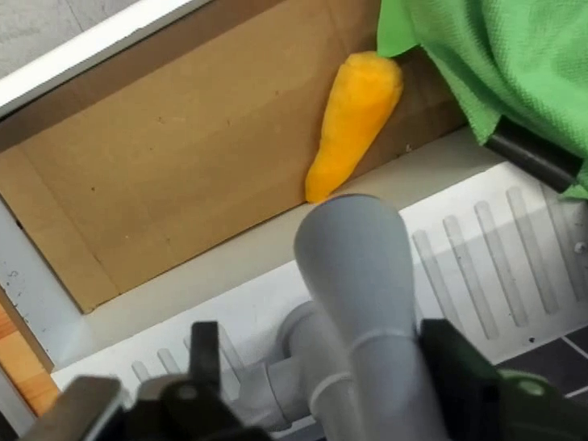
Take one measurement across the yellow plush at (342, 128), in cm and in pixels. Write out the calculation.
Physical span ≈ 3.7 cm
Endpoints: (322, 120), (374, 141)
Apparent span = √((374 - 322)² + (141 - 120)²) = 56 px
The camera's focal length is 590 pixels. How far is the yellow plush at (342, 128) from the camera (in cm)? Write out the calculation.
Depth = focal length · physical span / apparent span = 590 · 3.7 / 56 = 39.0 cm
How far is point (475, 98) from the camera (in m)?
0.32
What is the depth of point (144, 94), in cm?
39.0
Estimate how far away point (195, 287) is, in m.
0.38
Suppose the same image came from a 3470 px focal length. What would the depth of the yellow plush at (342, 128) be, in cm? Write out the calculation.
Depth = focal length · physical span / apparent span = 3470 · 3.7 / 56 = 229.3 cm
